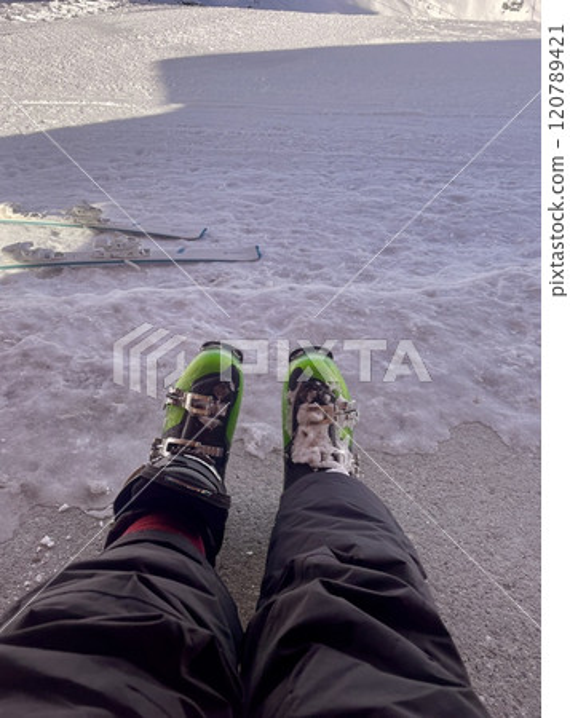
the spot at (457, 295) z distance from camera	162 centimeters
the red sock at (165, 527) z distance from camera	99 centimeters
the green ski boot at (190, 450) z distance from camera	115 centimeters
